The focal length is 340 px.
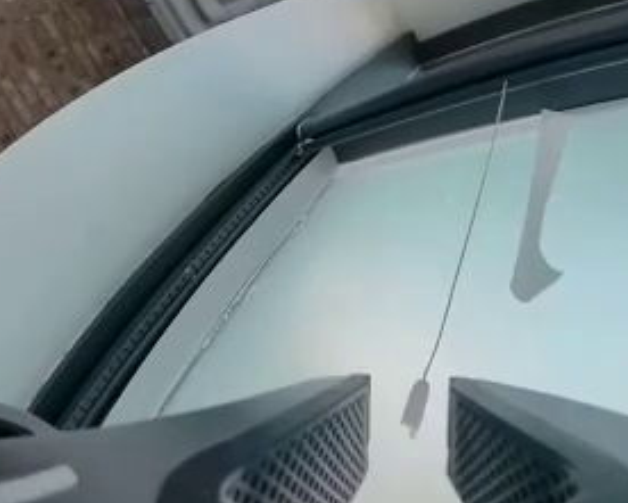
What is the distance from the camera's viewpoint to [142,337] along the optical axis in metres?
0.418

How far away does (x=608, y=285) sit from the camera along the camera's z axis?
0.607ft

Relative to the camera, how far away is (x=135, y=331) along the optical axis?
0.418 m

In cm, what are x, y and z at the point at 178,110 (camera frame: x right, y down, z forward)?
(-22.4, -21.7, 52.8)

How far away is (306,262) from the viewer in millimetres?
460

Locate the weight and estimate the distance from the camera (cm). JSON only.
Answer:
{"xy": [410, 406], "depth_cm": 23.1}

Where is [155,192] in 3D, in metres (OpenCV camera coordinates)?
(-0.238, -0.083, 0.510)

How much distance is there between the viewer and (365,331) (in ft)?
1.018

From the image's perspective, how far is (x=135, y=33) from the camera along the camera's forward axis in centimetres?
142.7

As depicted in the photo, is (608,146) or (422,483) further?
(608,146)

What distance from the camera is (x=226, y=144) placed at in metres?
0.589

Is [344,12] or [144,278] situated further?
[344,12]

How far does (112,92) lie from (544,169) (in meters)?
0.580

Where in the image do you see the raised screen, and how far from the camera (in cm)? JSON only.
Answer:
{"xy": [583, 48], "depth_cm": 26.8}

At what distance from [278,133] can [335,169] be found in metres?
0.133

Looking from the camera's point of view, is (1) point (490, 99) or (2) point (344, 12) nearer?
(1) point (490, 99)

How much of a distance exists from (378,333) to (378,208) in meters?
0.200

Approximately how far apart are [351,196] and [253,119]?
258 millimetres

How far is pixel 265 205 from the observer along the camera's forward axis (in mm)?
542
